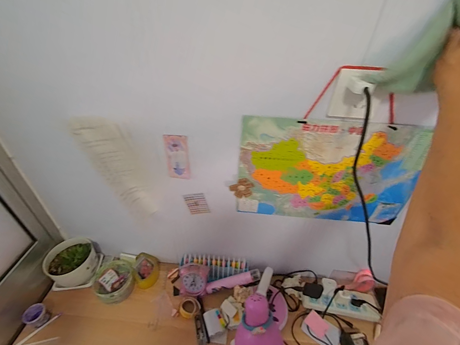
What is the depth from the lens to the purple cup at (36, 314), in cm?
67.0
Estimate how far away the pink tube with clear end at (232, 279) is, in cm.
74.2
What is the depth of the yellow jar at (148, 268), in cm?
80.5
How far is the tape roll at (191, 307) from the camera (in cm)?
72.0
